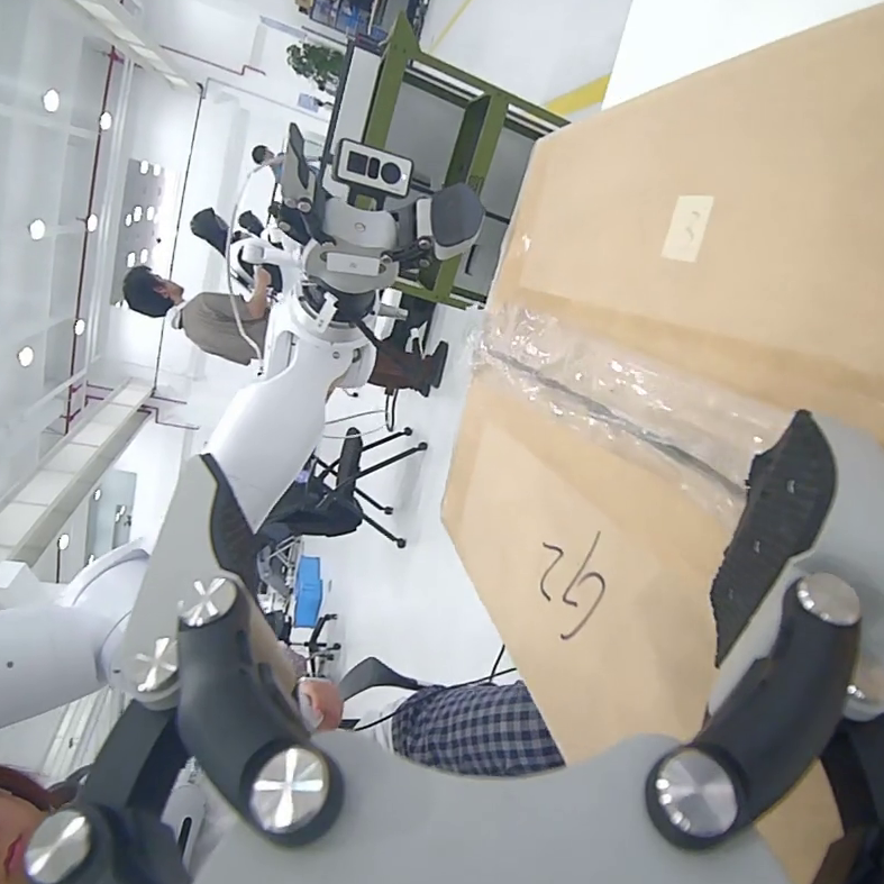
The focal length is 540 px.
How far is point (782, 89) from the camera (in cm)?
14.4
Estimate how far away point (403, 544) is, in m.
2.941
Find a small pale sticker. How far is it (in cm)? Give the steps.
Position in the image: (693, 210)
Endpoints: (678, 260), (697, 195)
Span in pixels = sqrt((697 - 678)^2 + (260 - 195)^2) = 68 px
True span: about 2.2 cm
Distance = focal length * true span / span in pixels = 540 * 2.2 / 68 = 17.5 cm
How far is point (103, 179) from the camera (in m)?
5.003
